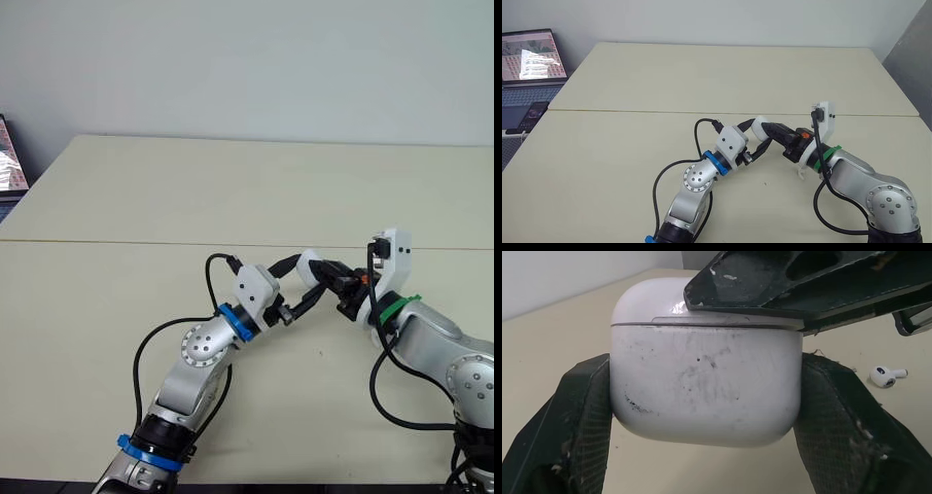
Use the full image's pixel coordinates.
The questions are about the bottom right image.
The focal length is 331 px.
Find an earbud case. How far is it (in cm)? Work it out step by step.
Location: (698, 369)
Edges: (610, 357), (801, 366)
Apparent span = √((801 - 610)² + (366 - 357)²) = 191 px
Physical span ≈ 4.8 cm
Distance = focal length × physical span / apparent span = 331 × 4.8 / 191 = 8.3 cm
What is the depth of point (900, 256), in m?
0.063
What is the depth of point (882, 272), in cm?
6.4
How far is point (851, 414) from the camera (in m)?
0.064
